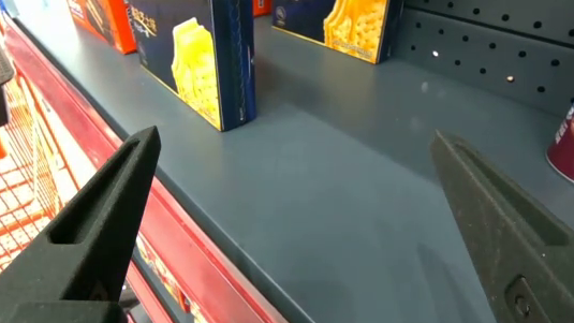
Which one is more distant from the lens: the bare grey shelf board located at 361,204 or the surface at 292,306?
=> The bare grey shelf board located at 361,204 is further away.
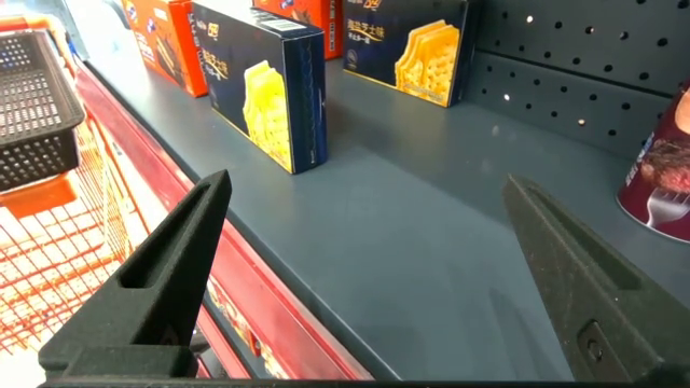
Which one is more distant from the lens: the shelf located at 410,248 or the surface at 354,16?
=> The surface at 354,16 is further away.
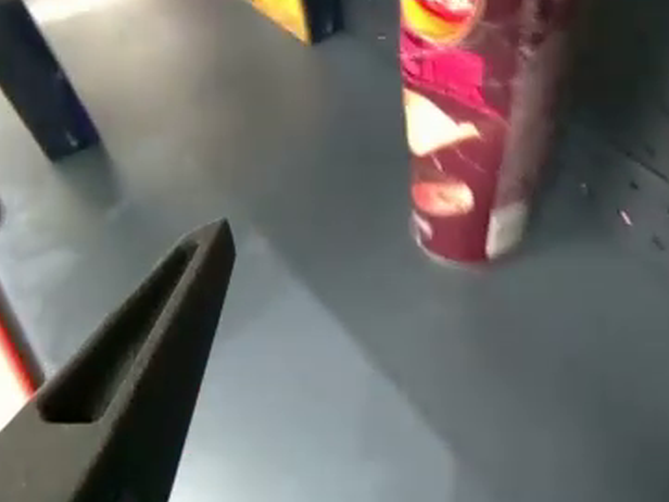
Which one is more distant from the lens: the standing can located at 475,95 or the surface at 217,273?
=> The standing can located at 475,95 is further away.
